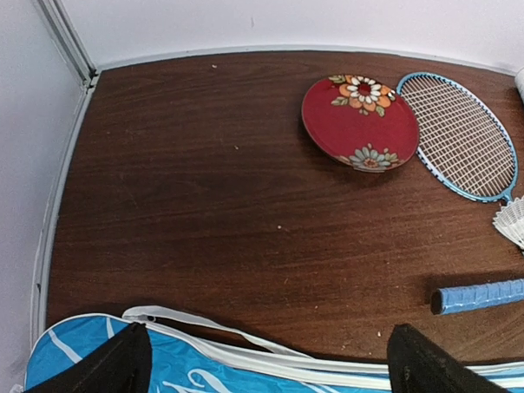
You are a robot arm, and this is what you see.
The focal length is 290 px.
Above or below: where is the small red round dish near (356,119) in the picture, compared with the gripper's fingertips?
Above.

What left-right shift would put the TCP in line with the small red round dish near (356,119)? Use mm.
Right by 113 millimeters.

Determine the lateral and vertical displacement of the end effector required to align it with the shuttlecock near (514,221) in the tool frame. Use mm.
Right by 294 millimeters, down by 51 millimeters.

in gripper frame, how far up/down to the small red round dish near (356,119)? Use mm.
Up by 27 millimeters.

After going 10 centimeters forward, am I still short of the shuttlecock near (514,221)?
Yes.

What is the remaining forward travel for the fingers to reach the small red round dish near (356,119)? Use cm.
30.4 centimeters.

